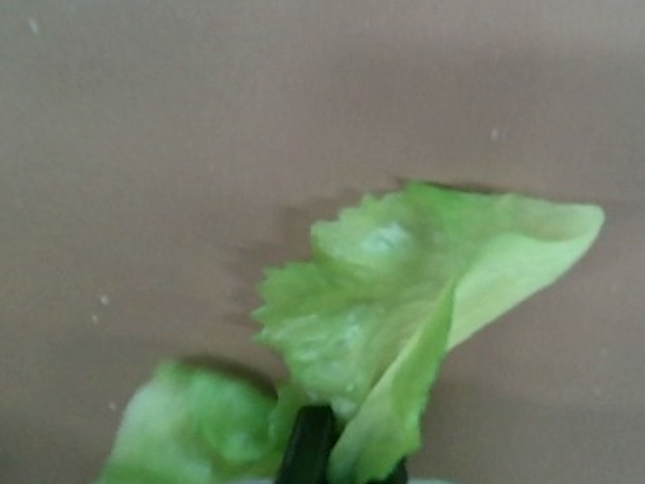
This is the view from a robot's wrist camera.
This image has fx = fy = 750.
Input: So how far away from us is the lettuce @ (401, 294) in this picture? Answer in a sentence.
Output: I'd estimate 14.9 cm.
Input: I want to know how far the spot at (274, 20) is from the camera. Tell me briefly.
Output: About 14.1 cm.
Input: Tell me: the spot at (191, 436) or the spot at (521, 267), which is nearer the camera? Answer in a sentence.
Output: The spot at (521, 267) is closer to the camera.
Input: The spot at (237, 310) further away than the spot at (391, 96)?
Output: yes
